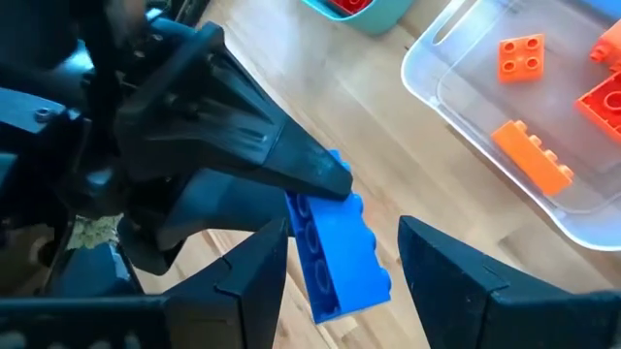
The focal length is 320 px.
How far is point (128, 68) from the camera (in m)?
0.122
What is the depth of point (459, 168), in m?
0.312
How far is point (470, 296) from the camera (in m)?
0.065
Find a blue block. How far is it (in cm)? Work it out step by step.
Position in the image: (345, 277)
Edges: (328, 200), (354, 310)
Span in pixels = sqrt((354 - 328)^2 + (310 - 200)^2) = 113 px
True span: about 4.4 cm
Depth = focal length * true span / span in pixels = 320 * 4.4 / 113 = 12.5 cm
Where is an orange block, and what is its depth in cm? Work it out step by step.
Position in the image: (550, 175)
Edges: (501, 126), (564, 188)
Span in pixels = sqrt((564 - 501)^2 + (188 - 126)^2) = 88 px
True span: about 6.6 cm
Depth = focal length * true span / span in pixels = 320 * 6.6 / 88 = 24.0 cm
